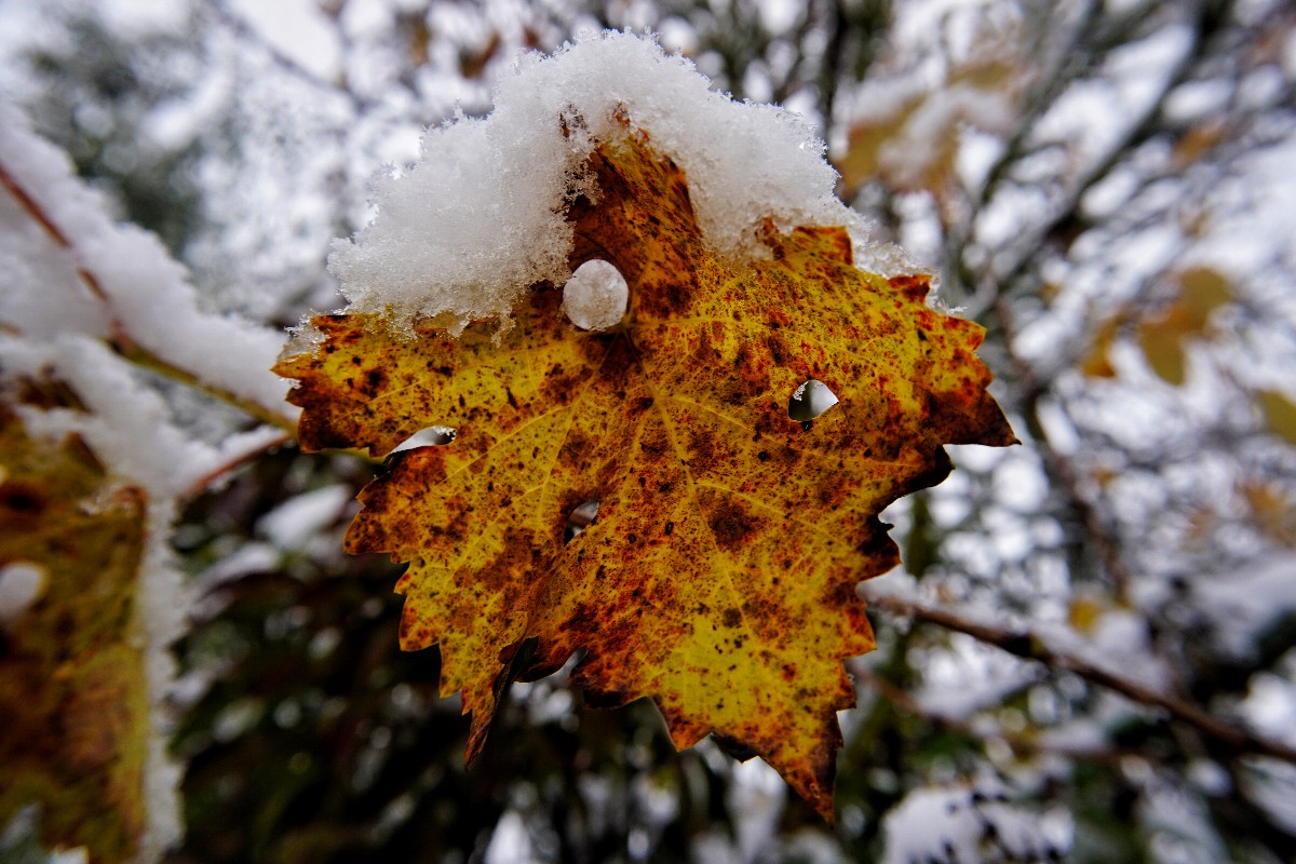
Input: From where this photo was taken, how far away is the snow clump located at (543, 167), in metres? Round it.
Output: 0.10m from the camera.
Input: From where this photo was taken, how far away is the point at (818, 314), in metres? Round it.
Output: 0.11m from the camera.
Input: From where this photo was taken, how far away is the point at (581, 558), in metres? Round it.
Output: 0.11m from the camera.
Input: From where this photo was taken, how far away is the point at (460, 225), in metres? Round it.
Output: 0.10m from the camera.
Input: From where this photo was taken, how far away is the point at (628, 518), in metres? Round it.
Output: 0.11m from the camera.
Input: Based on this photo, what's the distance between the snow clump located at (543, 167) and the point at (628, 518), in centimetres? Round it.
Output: Roughly 5cm in a straight line.
